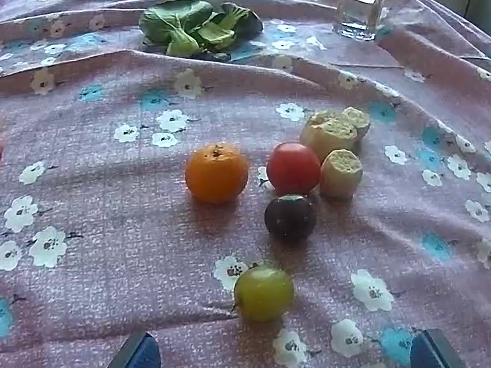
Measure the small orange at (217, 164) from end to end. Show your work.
True span ~ 3.5 cm
Edge pixels: (211, 203), (221, 142)
Apparent span = sqrt((221 - 211)**2 + (203 - 142)**2) = 62 px
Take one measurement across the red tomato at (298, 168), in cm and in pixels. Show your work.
True span ~ 3.2 cm
Edge pixels: (266, 168), (320, 168)
Apparent span = 320 - 266 = 54 px
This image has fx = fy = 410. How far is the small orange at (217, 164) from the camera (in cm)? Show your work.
Distance = focal length * true span / apparent span = 410 * 3.5 / 62 = 23.1 cm
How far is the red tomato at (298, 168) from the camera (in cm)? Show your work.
Distance = focal length * true span / apparent span = 410 * 3.2 / 54 = 24.3 cm
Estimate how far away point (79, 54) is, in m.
0.312
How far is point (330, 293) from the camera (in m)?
0.211
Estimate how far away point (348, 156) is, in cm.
24.6
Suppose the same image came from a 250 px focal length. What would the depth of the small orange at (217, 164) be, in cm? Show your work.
Distance = focal length * true span / apparent span = 250 * 3.5 / 62 = 14.1 cm
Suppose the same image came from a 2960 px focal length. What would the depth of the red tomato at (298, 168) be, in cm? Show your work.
Distance = focal length * true span / apparent span = 2960 * 3.2 / 54 = 175.4 cm
